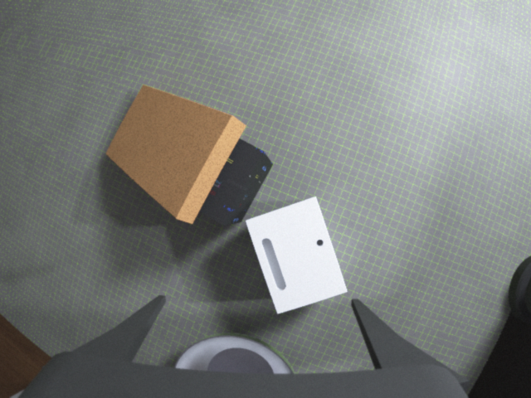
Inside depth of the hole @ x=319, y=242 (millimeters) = 10
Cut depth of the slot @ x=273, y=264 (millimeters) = 7
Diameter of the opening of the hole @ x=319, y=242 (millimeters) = 6
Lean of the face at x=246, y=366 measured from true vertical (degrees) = 90
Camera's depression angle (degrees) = 82
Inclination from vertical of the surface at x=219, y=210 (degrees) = 90
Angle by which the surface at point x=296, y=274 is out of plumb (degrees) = 90
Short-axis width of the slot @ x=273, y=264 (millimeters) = 10
